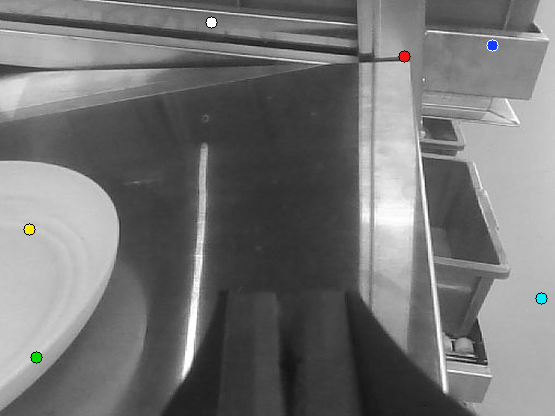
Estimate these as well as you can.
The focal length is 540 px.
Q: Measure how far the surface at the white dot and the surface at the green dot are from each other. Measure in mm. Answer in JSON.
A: {"result_mm": 442}
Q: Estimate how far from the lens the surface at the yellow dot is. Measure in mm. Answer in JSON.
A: {"result_mm": 333}
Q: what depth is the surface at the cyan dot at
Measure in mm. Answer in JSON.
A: {"result_mm": 1295}
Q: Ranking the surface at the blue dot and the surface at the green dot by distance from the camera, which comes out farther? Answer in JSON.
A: {"result": "surface at the blue dot"}
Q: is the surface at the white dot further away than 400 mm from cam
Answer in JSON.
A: {"result": true}
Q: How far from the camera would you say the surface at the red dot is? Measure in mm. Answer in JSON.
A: {"result_mm": 524}
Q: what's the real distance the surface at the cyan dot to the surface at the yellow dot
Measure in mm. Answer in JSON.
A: {"result_mm": 1250}
